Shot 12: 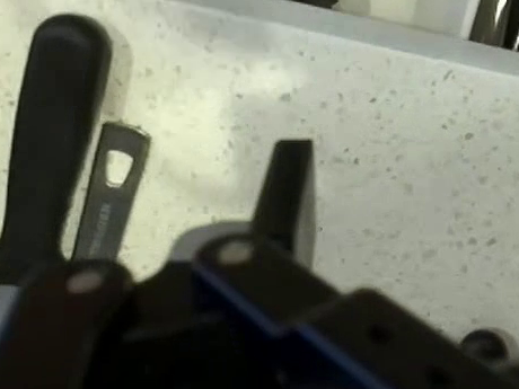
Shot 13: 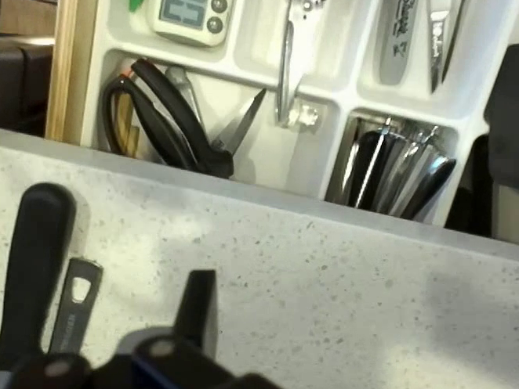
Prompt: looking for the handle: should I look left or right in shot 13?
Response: left

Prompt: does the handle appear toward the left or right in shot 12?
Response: left

